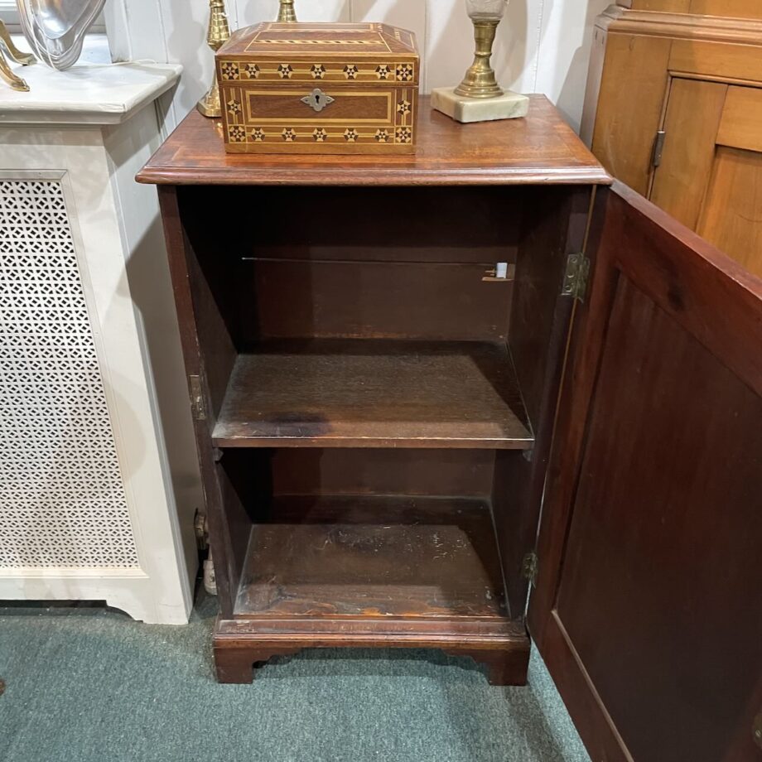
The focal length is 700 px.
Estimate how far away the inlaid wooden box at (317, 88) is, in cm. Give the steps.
Edge pixels: (217, 88), (418, 88)
Physical size ≈ 26.1 cm
Size in the image = 418 - 217 = 201 px
Distance = focal length · physical size / size in the image = 700 · 26.1 / 201 = 90.9 cm
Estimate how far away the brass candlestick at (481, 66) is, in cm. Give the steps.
Edge pixels: (479, 20), (479, 98)
Physical size ≈ 11.9 cm
Size in the image = 98 - 20 = 78 px
Distance = focal length · physical size / size in the image = 700 · 11.9 / 78 = 106.8 cm
